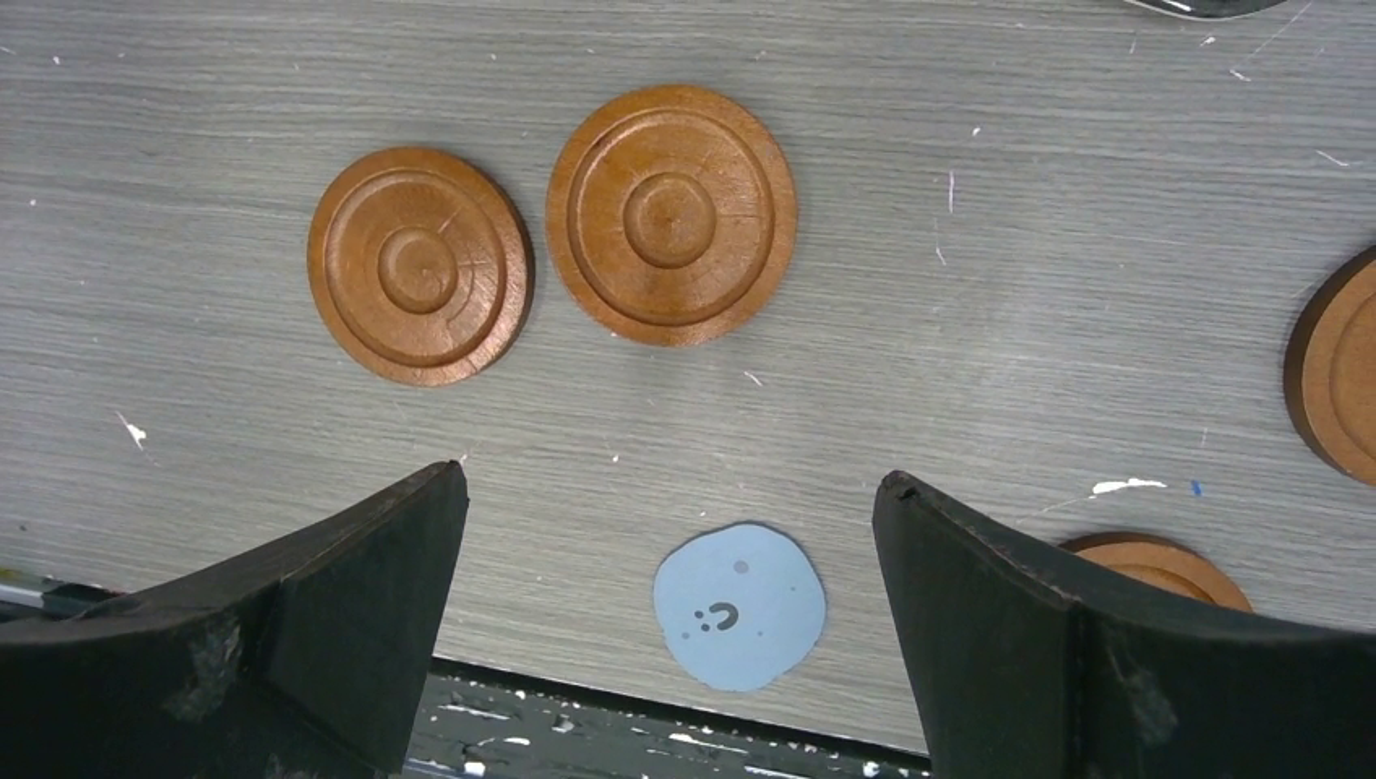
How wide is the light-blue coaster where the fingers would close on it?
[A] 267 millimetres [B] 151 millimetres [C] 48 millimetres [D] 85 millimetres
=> D
